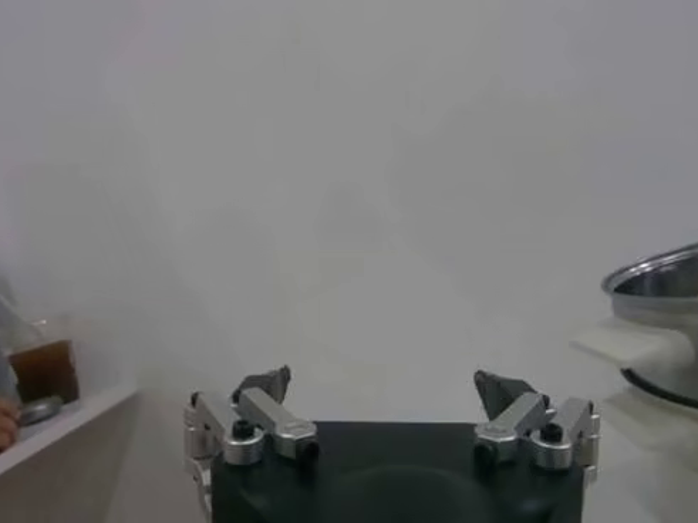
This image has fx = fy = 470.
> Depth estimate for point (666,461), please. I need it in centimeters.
35.4 centimeters
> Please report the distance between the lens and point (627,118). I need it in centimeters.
62.2 centimeters
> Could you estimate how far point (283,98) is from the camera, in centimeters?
66.8 centimeters
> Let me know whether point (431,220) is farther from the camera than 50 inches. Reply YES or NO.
NO
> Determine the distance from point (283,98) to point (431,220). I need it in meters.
0.272 meters
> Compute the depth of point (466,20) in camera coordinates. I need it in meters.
0.637 meters
